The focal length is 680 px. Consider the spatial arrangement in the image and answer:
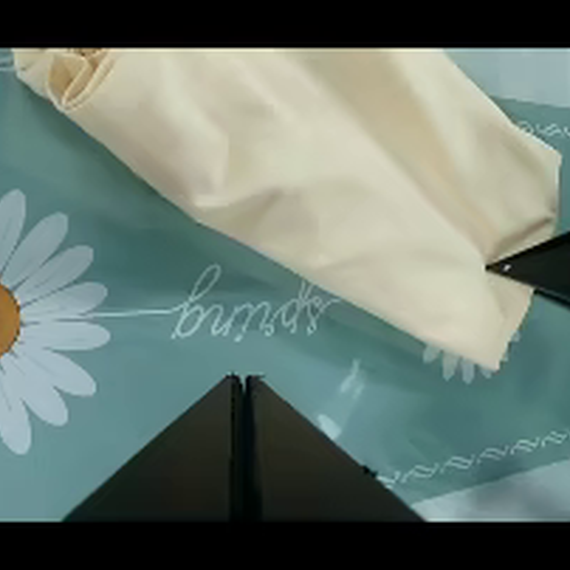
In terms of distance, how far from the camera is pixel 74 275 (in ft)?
1.045

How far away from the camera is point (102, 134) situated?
0.305m

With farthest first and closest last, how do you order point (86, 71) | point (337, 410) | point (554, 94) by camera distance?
point (554, 94) > point (337, 410) > point (86, 71)

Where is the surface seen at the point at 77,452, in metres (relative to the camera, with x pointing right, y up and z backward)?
(-0.099, -0.080, -0.318)

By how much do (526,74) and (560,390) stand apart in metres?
0.242

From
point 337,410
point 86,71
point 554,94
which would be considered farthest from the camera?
point 554,94

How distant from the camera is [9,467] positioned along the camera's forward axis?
0.984ft

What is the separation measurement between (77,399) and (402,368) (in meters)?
0.213

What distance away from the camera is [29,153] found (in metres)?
0.307

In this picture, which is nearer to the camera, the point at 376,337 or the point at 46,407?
the point at 46,407

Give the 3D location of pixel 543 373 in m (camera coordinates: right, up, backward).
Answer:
(0.197, -0.068, -0.525)

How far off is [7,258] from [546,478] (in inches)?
16.84

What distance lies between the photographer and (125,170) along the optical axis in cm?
33.4

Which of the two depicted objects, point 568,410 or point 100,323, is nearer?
point 100,323

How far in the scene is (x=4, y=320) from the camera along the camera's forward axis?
0.299 meters

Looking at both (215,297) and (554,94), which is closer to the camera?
(215,297)

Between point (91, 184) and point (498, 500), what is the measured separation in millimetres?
363

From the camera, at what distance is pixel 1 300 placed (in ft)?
0.981

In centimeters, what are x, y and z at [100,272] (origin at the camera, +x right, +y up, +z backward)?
(-9.0, 0.6, -32.6)

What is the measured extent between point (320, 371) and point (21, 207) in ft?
0.630

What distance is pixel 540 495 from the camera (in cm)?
52.3

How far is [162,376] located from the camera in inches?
13.54

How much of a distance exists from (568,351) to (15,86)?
0.444 meters
